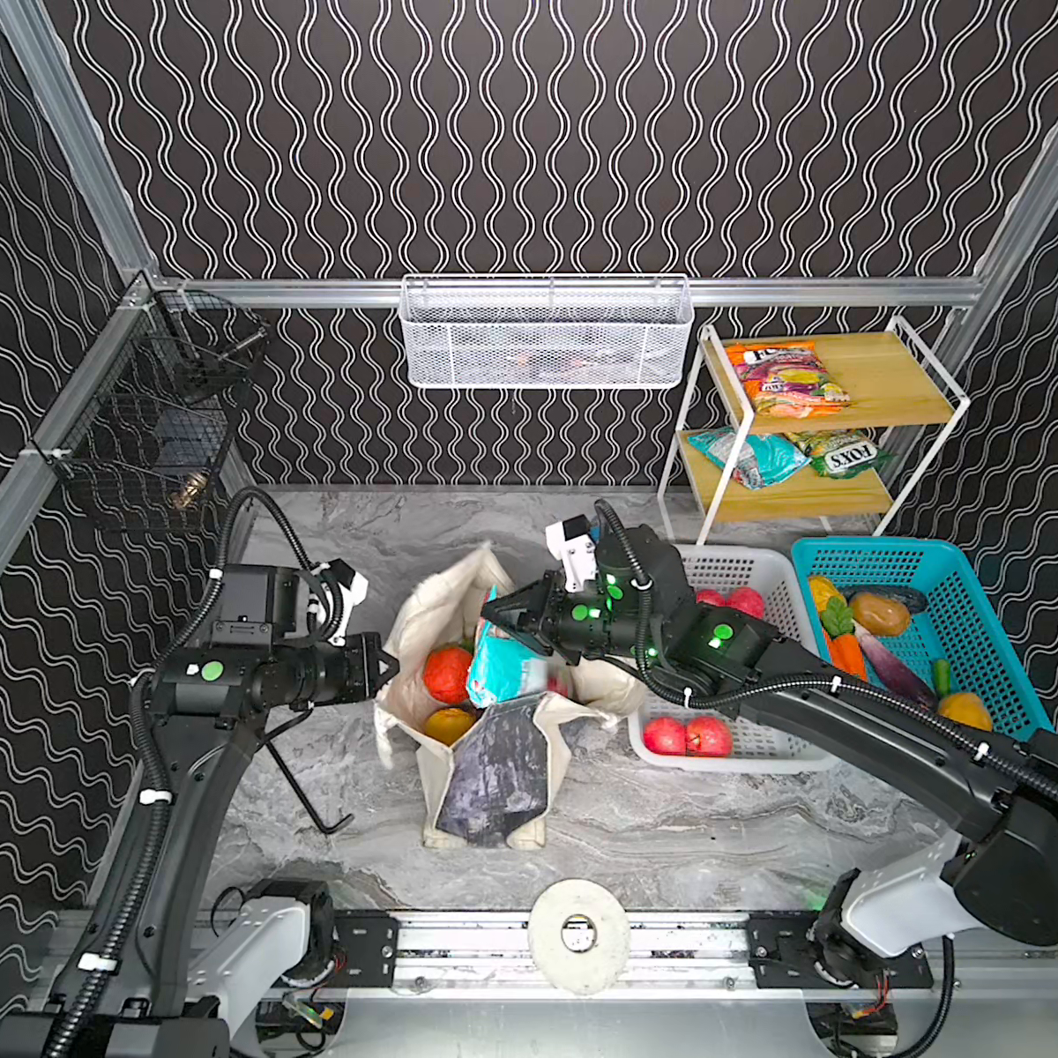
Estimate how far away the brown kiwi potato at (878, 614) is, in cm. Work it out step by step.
Physical span ~ 9.6 cm
Edge pixels: (850, 597), (907, 631)
Apparent span = sqrt((907 - 850)**2 + (631 - 597)**2) = 66 px
Focal length ~ 660 px
Distance from the camera = focal length * physical span / apparent span = 660 * 9.6 / 66 = 96.0 cm
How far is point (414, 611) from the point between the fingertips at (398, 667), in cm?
6.9
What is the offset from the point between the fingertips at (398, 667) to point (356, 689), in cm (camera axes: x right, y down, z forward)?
-2.1, 0.3, -10.4
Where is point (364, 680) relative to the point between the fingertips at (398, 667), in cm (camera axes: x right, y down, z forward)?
-1.3, -0.6, -10.9
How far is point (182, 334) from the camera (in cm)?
100.6
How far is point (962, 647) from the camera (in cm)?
96.2
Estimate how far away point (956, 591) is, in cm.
99.1
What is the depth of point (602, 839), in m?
0.84
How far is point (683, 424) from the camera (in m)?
1.08
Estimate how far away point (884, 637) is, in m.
1.03
